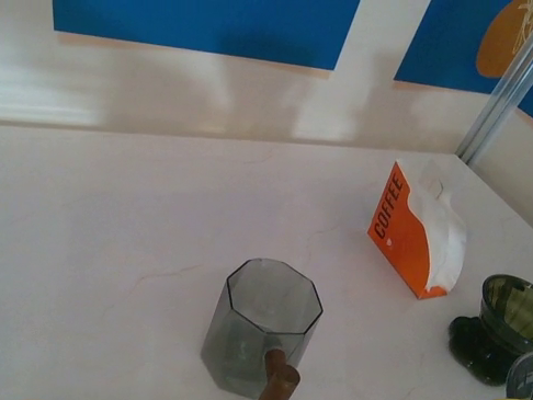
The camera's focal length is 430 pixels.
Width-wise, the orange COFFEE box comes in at 11.3 centimetres.
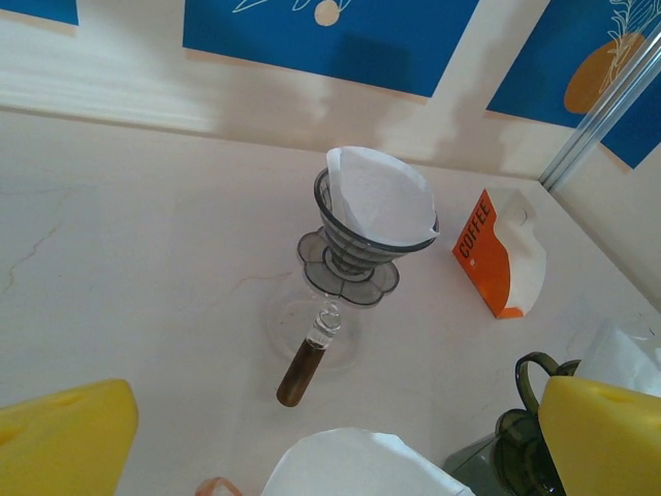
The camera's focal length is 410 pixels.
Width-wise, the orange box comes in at 10.7 centimetres.
